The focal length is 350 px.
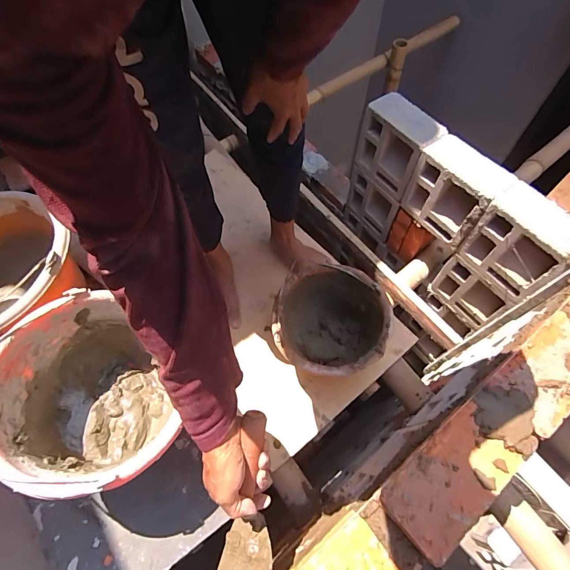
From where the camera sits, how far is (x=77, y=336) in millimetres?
511

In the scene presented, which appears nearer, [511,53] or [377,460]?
[377,460]

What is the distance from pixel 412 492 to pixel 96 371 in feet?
1.622

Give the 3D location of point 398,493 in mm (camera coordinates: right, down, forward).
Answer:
(147, 272, 456)

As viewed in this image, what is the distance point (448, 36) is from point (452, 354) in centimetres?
155.7

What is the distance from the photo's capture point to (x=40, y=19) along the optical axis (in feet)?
0.493

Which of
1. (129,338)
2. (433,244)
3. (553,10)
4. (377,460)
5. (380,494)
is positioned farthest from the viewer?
(553,10)

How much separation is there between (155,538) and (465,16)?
2.232m

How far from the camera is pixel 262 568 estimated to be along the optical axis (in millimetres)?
430

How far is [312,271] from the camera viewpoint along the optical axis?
812mm

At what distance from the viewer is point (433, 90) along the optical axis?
1809 mm

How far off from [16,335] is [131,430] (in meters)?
0.209

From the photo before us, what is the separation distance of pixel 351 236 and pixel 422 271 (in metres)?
0.238

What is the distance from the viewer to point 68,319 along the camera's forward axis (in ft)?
1.593

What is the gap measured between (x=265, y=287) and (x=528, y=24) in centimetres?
166.9

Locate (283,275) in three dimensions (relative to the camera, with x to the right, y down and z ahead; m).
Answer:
(-0.003, -0.028, 0.986)

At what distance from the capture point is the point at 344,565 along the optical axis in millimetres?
423

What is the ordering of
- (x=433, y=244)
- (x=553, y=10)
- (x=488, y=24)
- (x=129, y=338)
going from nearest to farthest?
(x=129, y=338)
(x=433, y=244)
(x=553, y=10)
(x=488, y=24)

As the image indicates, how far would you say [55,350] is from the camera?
490 millimetres

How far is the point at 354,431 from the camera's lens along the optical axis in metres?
1.598

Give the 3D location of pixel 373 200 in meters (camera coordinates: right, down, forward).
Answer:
(0.280, -0.267, 1.101)

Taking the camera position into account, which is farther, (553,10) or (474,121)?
(474,121)

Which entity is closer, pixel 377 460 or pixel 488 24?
pixel 377 460
